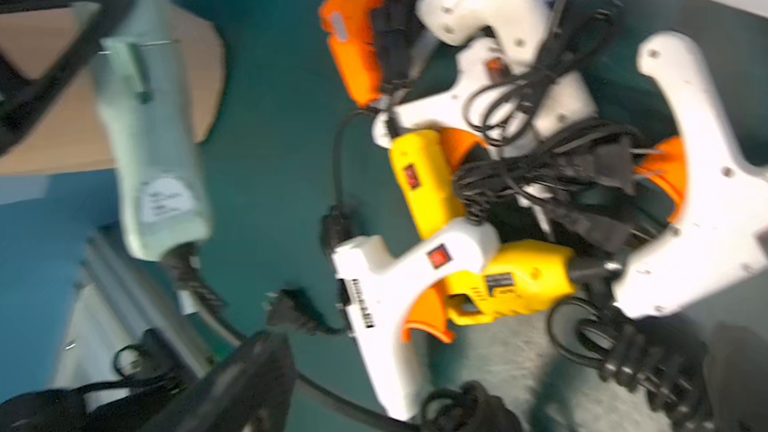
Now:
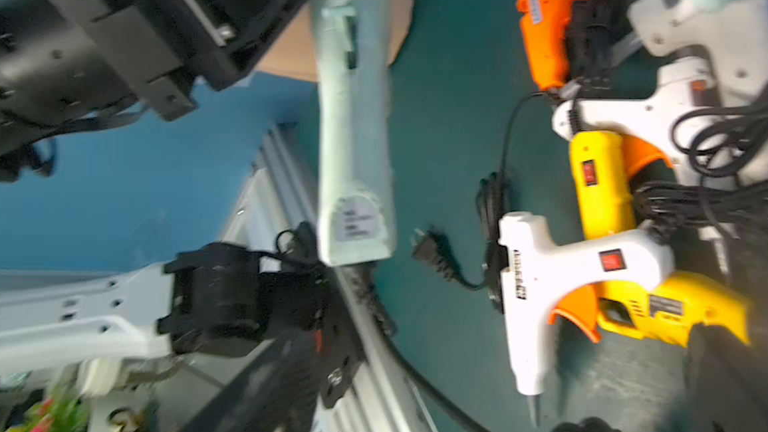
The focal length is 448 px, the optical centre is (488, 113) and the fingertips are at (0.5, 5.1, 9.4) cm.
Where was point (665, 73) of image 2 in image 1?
[463, 59]
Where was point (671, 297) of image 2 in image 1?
[500, 271]
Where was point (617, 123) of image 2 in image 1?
[432, 120]
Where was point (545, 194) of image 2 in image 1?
[386, 211]
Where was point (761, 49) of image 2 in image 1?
[531, 16]
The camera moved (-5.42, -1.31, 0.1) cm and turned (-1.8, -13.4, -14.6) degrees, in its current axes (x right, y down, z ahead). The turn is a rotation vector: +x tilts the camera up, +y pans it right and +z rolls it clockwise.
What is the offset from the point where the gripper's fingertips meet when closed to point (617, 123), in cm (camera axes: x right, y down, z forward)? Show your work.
In image 1: (432, 120)
Lens distortion: small
Without the rotation = (432, 120) rotated by (1.8, 13.4, 14.6) degrees = (538, 105)
Parallax in x = 538 - 617 = -79 px
Pixels from centre = 538 - 488 = 50 px
Depth = (focal length * move right - pixels from centre * move ahead) / parallax = (448 * (-5.42) - 50 * 0.1) / (-79) = (-2428.16 - 5) / (-79) = -2433.16 / (-79) = 30.8 cm
Right of the camera = (x - centre x) * depth / focal length = (617 - 488) * 30.8 / 448 = 8.9 cm
Down from the camera = (y - centre y) * depth / focal length = (123 - 113) * 30.8 / 448 = 0.7 cm
From the fingertips = (right, down, depth) - fingertips = (8.9, 0.7, 30.8) - (0.5, 5.1, 9.4) = (8.4, -4.4, 21.4) cm
Between the fingers? no
